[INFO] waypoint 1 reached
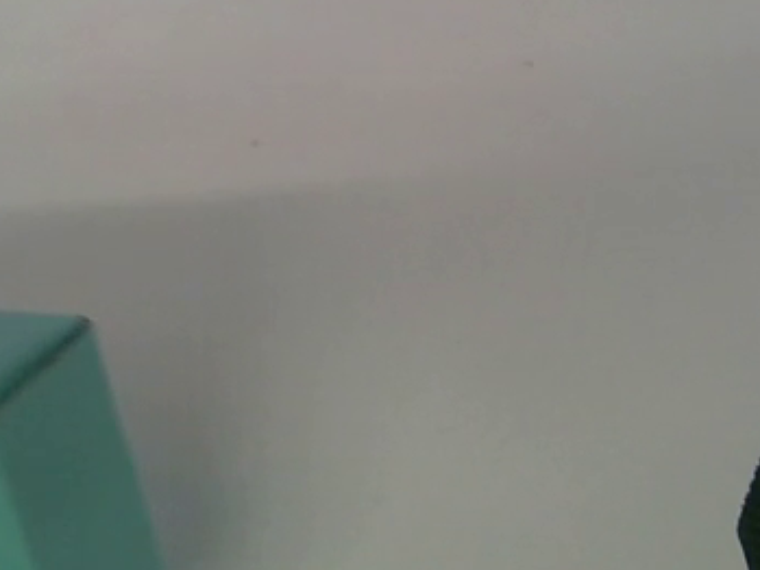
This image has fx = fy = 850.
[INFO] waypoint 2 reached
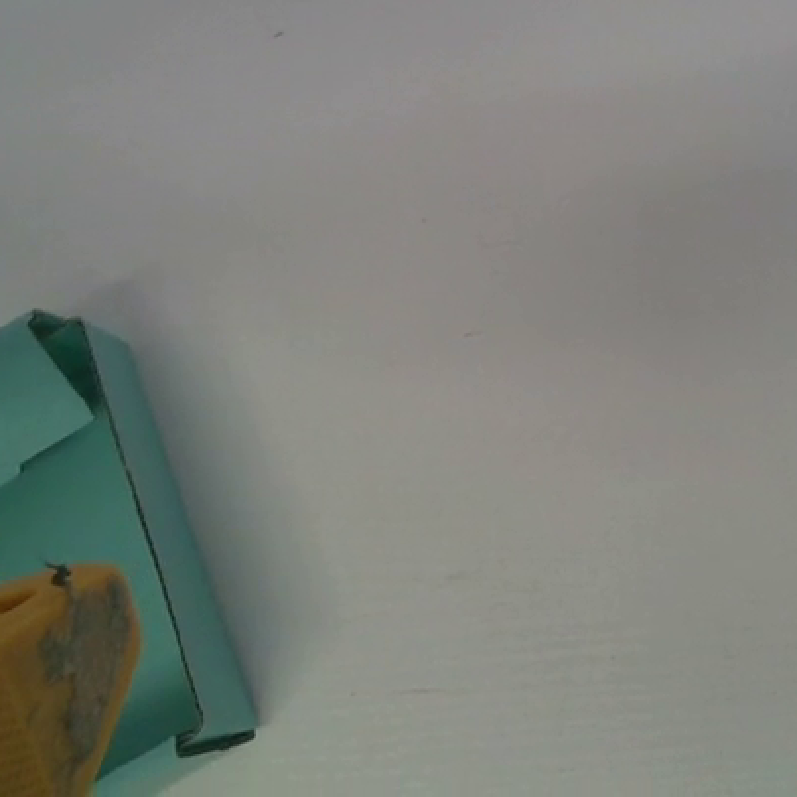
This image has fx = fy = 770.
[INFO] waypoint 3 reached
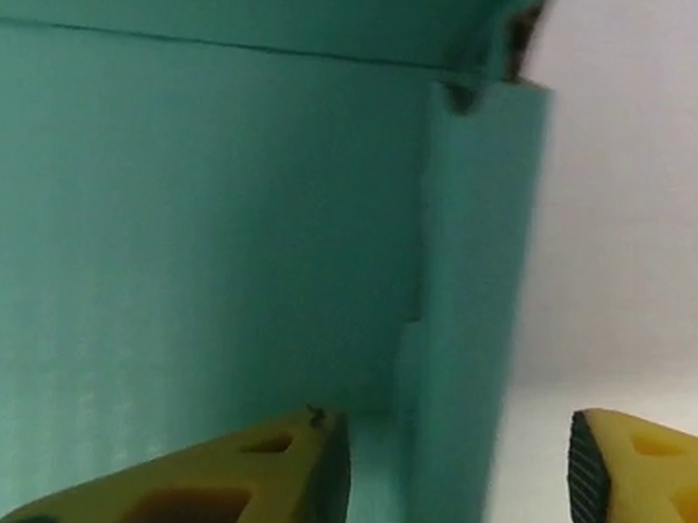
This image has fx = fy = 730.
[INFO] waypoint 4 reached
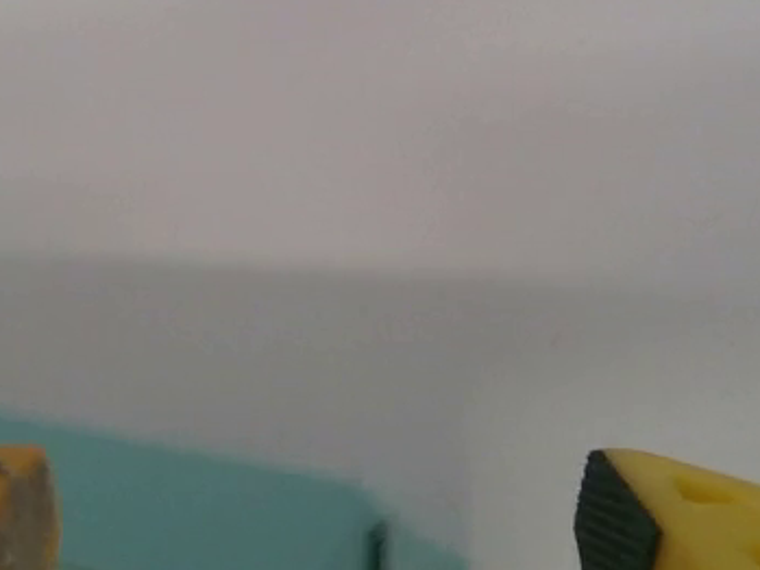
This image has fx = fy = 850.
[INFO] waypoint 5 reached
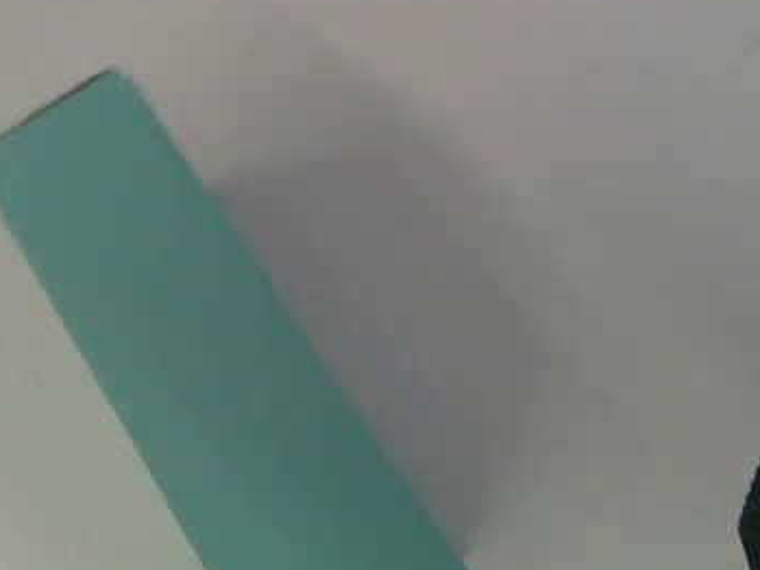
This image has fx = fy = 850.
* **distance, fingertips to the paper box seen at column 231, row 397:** 8.7cm
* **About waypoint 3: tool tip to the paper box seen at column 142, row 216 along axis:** 0.9cm
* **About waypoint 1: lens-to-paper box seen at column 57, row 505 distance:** 22.0cm
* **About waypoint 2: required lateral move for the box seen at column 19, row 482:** Left
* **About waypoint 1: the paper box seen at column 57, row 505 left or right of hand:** Left
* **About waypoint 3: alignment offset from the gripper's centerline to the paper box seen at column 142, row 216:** 4.0cm left / 3.0cm up
